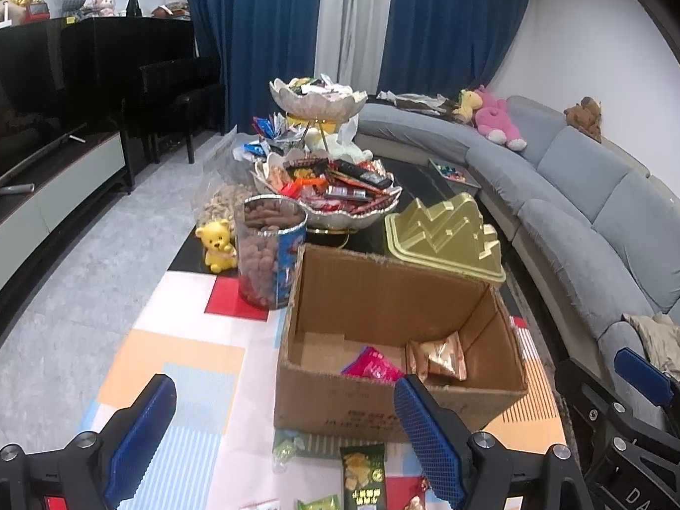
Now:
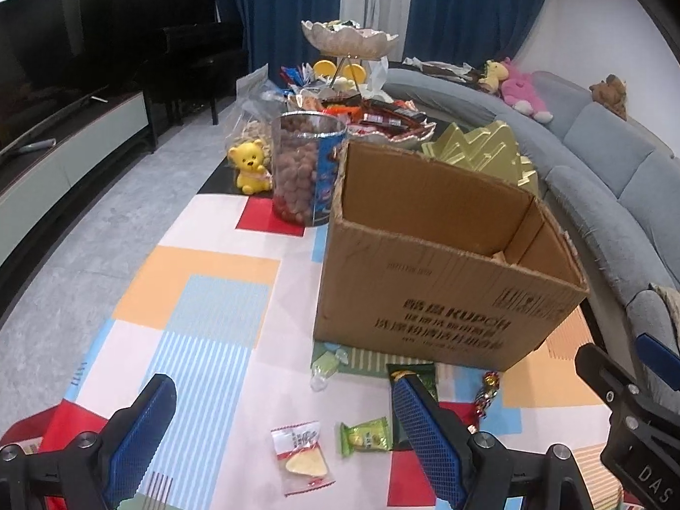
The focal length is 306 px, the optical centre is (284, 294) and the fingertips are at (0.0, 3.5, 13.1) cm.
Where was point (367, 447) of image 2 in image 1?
out of view
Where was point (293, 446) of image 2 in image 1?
out of view
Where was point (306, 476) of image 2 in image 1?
out of view
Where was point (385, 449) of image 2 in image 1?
out of view
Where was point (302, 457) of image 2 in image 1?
out of view
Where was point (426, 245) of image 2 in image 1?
[361, 381]
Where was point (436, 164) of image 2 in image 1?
[390, 265]
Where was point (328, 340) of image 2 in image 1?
[287, 428]
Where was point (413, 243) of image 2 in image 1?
[350, 380]
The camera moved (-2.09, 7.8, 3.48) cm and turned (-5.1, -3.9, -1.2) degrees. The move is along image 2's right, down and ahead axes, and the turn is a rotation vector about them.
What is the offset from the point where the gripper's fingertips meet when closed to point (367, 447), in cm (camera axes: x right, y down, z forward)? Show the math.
In image 1: out of view, so can't triangulate
Depth by eye ≈ 22.8 cm
Right of the camera ≈ 7.0 cm
Down from the camera ≈ 12.8 cm
Offset = (right, down, depth) − fingertips = (7.0, 12.8, 22.8) − (0.0, 3.5, 13.1) = (7.0, 9.3, 9.7) cm
Between the fingers? no
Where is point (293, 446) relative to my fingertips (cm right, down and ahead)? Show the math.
In image 1: out of view, so can't triangulate
Depth by eye ≈ 23.0 cm
Right of the camera ≈ 0.7 cm
Down from the camera ≈ 12.5 cm
Offset = (right, down, depth) − fingertips = (0.7, 12.5, 23.0) − (0.0, 3.5, 13.1) = (0.7, 9.0, 9.9) cm
Between the fingers? no
